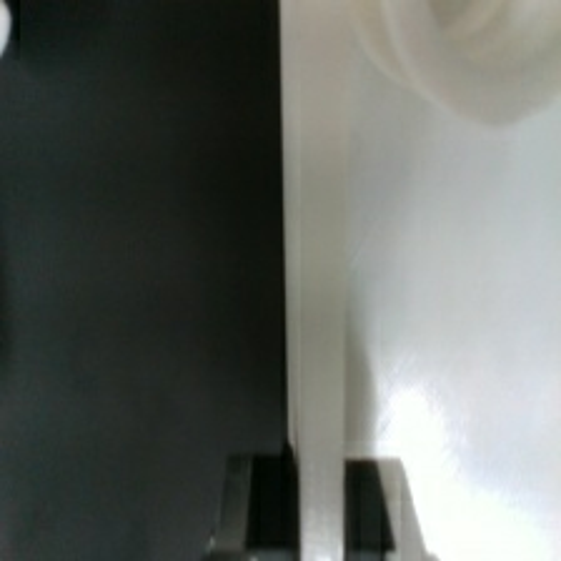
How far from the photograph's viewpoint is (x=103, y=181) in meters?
0.14

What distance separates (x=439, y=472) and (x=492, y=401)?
0.02 meters

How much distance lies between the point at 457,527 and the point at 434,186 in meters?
0.07

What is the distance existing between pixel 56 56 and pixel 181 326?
0.217 feet

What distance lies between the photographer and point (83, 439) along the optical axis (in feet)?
0.49

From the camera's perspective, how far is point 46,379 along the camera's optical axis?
0.478 feet

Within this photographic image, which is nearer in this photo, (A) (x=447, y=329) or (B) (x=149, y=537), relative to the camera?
(A) (x=447, y=329)

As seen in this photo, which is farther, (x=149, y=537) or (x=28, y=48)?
(x=149, y=537)

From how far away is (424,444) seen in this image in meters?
0.14

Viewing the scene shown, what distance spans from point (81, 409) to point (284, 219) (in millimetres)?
85

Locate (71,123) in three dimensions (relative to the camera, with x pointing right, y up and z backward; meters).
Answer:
(-0.073, 0.029, -0.136)

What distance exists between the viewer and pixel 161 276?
14.4 cm

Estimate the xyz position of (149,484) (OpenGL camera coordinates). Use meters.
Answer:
(-0.052, -0.045, -0.153)

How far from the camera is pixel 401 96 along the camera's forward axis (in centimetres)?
12.3

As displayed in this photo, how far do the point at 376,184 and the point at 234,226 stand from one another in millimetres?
51

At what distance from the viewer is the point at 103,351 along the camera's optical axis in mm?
146

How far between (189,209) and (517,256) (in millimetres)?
111

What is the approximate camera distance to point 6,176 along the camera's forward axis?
137 millimetres

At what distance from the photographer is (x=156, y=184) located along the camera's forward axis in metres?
0.14

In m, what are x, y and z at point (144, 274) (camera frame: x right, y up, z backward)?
(-0.051, 0.000, -0.143)
